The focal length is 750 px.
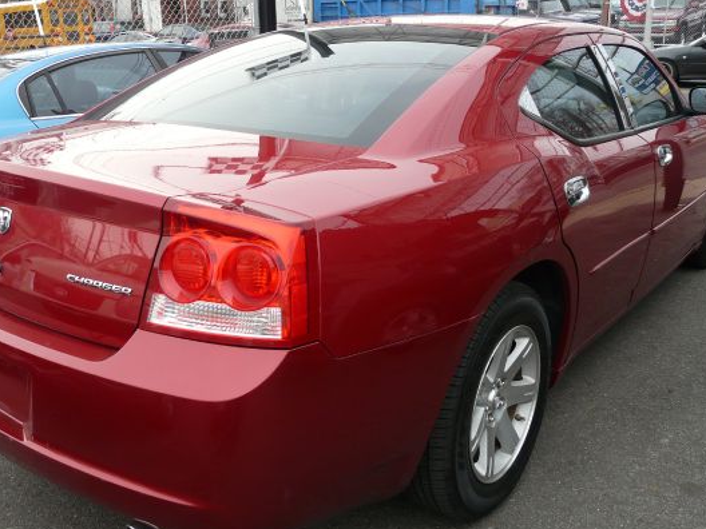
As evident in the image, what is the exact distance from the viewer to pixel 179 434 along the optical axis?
1624 mm

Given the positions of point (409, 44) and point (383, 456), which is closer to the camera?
point (383, 456)

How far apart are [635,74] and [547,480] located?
6.48ft

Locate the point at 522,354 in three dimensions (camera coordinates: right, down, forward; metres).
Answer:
(0.55, 0.29, 2.43)

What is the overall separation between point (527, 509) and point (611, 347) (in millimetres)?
1422

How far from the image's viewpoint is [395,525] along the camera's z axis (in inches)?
92.1

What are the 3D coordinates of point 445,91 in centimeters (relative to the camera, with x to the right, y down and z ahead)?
(29, -54, 231)

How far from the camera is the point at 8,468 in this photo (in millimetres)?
2643

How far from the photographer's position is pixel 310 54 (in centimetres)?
282

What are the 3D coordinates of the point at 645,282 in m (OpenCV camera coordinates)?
(1.32, 0.08, 3.40)

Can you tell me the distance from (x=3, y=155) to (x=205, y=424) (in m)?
1.03

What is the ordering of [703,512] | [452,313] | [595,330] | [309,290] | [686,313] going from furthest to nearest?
[686,313] > [595,330] > [703,512] > [452,313] > [309,290]

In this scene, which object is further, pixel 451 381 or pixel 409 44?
pixel 409 44

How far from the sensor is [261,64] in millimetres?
2837

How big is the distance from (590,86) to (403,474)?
1809 millimetres

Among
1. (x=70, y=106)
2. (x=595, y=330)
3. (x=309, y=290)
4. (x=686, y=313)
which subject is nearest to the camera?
(x=309, y=290)

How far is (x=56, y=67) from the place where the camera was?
5.02m

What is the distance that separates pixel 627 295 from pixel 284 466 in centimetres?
205

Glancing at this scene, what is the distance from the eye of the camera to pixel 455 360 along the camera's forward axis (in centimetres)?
203

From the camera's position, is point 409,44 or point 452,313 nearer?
point 452,313

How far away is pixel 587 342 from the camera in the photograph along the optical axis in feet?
9.79

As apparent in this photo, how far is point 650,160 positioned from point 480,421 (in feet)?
4.87

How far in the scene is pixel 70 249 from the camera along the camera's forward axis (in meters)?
1.79
